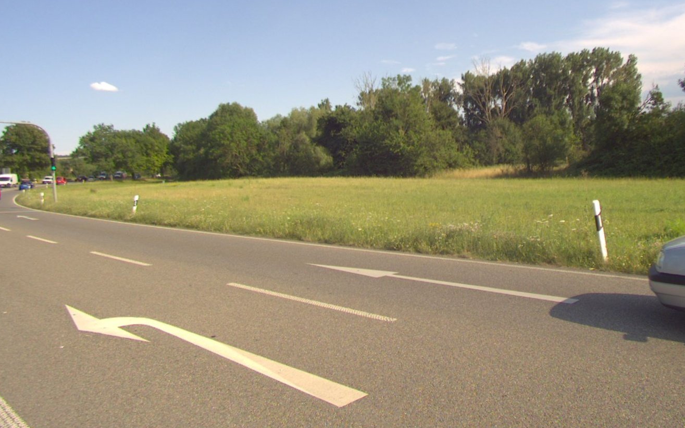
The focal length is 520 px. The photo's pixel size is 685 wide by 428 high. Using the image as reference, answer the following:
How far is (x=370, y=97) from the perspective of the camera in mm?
78778

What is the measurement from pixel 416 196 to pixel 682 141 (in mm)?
24015

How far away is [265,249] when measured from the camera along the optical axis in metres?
11.9

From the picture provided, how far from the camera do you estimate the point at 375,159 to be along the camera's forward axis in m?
67.8

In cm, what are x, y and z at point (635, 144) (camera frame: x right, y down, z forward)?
(2367, -537, 3953)

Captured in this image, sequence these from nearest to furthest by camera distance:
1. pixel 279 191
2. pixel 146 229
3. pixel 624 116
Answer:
pixel 146 229
pixel 279 191
pixel 624 116

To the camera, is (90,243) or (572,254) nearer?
(572,254)

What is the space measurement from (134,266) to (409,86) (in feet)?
193

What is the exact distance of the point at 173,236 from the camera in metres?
16.1

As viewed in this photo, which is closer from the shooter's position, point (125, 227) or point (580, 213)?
point (580, 213)

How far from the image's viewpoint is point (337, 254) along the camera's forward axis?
1067 centimetres

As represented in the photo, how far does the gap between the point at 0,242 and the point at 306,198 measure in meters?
13.8

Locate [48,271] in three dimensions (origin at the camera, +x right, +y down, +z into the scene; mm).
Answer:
(-5184, 974, 9954)

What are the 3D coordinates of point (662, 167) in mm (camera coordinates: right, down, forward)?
(24401, -3367, 37278)

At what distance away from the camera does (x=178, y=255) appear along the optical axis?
37.5ft

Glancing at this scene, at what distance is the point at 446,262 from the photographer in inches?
360

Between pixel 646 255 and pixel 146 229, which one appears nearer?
pixel 646 255

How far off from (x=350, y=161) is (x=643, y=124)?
42316 mm

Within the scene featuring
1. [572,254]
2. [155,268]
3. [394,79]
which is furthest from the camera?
[394,79]

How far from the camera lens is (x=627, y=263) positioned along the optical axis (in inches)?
300

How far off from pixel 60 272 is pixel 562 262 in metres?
8.70

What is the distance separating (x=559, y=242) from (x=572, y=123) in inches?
2296

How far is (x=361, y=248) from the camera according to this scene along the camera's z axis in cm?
1155
